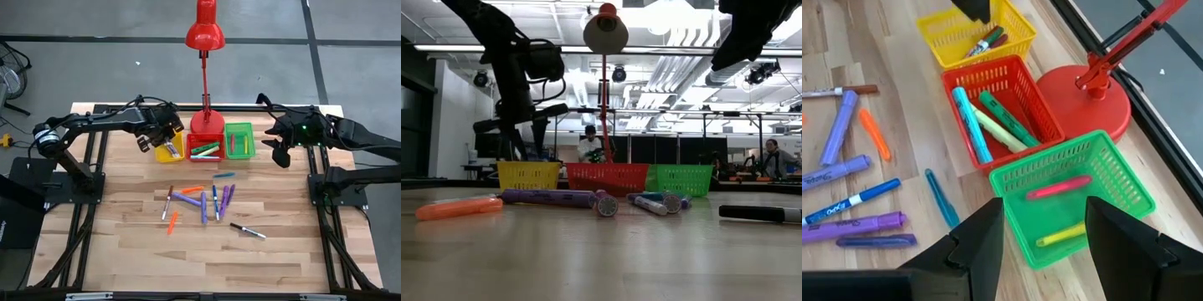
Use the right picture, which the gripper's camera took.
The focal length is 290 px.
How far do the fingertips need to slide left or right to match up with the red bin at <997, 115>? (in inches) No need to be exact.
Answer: 2 in to the left.
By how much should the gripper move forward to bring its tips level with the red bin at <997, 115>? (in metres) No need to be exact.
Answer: About 0.30 m, forward only.
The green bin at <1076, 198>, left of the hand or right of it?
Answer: right
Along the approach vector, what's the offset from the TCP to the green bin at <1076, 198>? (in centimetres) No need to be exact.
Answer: Around 23 cm to go.
